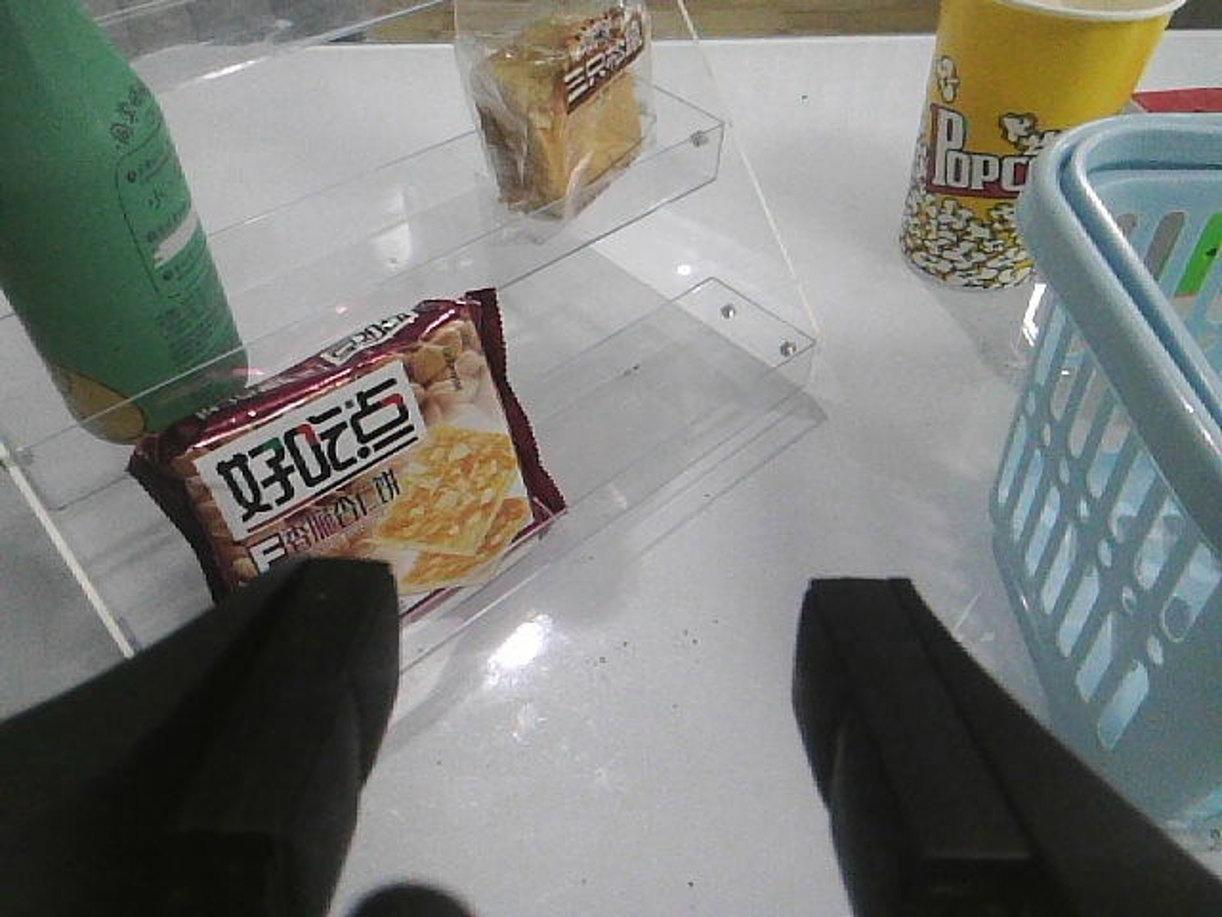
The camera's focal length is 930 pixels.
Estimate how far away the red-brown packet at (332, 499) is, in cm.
35.7
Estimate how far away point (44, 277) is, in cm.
29.4
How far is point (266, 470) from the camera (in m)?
0.326
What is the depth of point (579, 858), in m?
0.345
